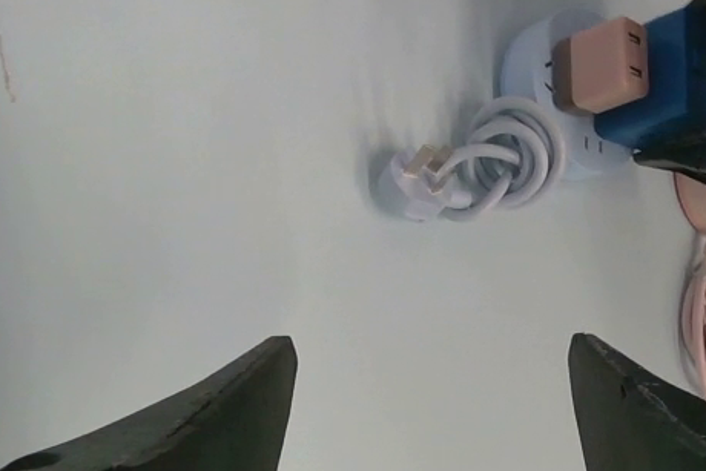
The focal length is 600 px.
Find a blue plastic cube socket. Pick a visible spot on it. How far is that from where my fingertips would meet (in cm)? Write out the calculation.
Where the fingertips would meet: at (428, 345), depth: about 14.9 cm
Blue plastic cube socket: at (692, 97), depth: about 31.6 cm
Forward = object depth - fingertip depth = 31.6 - 14.9 = 16.7 cm
Right of the fingertips: about 13.8 cm
Down from the fingertips: about -11.1 cm
Distance = sqrt(forward^2 + right^2 + down^2) = sqrt(16.7^2 + 13.8^2 + (-11.1)^2) = 24.3 cm
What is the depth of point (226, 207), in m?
0.271
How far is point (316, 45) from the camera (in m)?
0.298
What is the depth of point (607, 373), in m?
0.119
